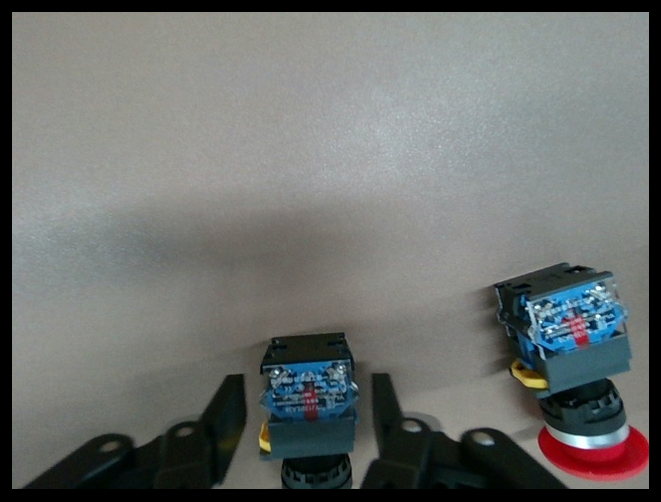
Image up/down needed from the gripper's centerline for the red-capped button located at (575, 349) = up
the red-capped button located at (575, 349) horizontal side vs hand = right
